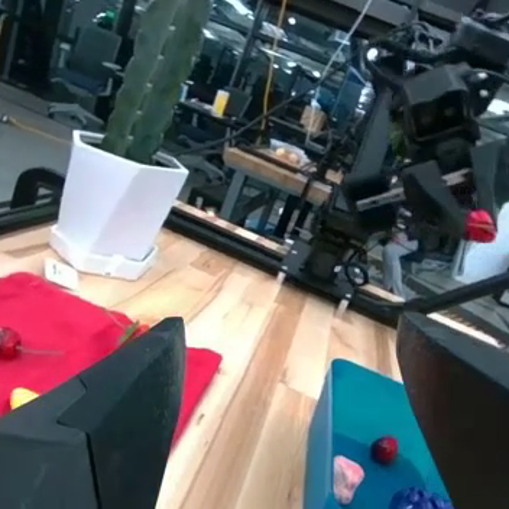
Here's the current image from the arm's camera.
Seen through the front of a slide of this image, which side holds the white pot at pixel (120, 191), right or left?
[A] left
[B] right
A
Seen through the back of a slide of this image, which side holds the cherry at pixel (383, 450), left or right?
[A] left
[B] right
A
